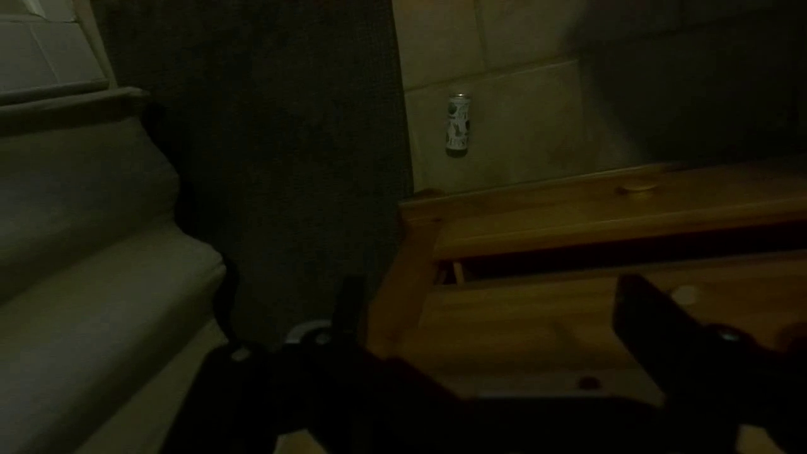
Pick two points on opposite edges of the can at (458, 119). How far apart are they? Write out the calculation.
True size ~ 10.9 cm
Opposite edges: (456, 156), (460, 93)
Size in pixels = sqrt((460 - 456)**2 + (156 - 93)**2) = 63 px
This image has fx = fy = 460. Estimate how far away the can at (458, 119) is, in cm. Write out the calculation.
Distance = focal length * true size / size in pixels = 460 * 10.9 / 63 = 79.6 cm
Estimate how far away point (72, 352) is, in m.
0.665
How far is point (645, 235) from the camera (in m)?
0.533
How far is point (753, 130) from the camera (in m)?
0.696
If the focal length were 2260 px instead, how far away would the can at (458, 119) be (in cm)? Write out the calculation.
Distance = focal length * true size / size in pixels = 2260 * 10.9 / 63 = 391.0 cm
